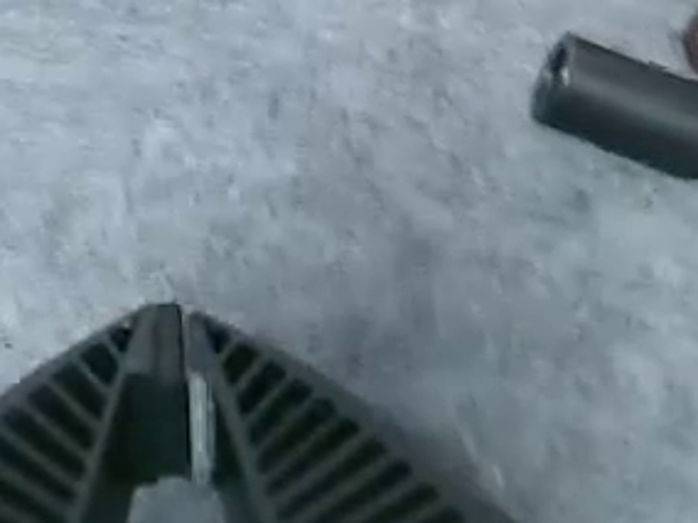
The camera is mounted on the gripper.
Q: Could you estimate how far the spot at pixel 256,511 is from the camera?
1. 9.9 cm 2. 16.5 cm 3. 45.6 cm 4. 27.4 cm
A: 1. 9.9 cm
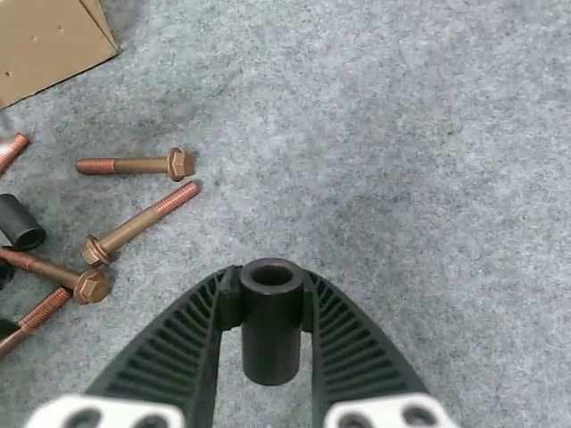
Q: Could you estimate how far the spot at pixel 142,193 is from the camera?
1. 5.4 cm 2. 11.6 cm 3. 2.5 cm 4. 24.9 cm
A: 4. 24.9 cm
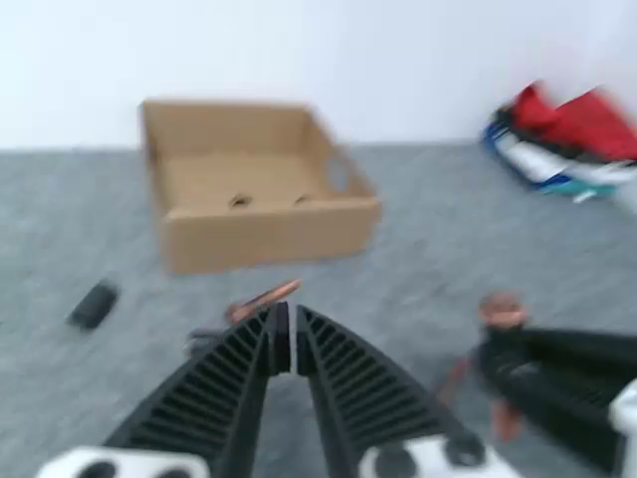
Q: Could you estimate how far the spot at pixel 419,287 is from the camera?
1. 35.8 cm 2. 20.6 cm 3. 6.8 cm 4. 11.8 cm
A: 1. 35.8 cm
